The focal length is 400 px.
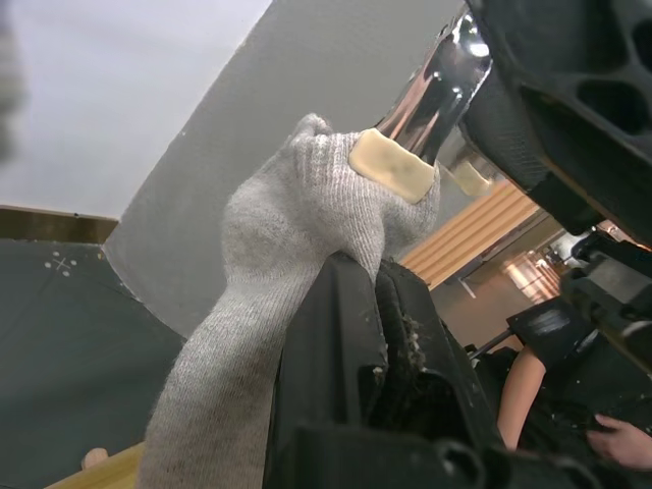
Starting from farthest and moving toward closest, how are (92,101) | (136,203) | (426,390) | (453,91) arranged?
(136,203)
(92,101)
(453,91)
(426,390)

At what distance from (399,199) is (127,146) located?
863 mm

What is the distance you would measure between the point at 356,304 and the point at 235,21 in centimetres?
88.1

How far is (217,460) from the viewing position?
9.0 centimetres

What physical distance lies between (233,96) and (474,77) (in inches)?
31.16

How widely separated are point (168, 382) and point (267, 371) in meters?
0.023

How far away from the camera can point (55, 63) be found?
633 mm

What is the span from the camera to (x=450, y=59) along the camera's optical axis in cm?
9.2

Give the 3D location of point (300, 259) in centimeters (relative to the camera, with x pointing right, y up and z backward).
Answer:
(-0.6, -0.4, -10.4)

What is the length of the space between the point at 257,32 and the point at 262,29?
0.013 meters

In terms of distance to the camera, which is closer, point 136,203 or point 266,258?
point 266,258

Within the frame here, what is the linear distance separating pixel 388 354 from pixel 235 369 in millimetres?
43

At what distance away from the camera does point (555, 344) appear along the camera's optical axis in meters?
0.890

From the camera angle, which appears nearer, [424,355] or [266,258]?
[424,355]

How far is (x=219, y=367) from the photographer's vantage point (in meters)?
0.095

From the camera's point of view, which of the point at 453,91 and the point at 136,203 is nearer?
the point at 453,91

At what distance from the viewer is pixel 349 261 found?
0.089 meters

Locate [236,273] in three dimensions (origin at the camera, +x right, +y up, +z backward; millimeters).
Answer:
(-24, -8, -112)

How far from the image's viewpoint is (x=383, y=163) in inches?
3.70

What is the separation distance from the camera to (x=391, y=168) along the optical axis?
9.4cm

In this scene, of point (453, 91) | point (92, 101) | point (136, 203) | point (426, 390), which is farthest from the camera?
point (136, 203)

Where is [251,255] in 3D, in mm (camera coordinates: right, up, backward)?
(-21, -3, -113)

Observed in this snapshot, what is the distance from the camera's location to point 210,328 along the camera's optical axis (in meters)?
0.102
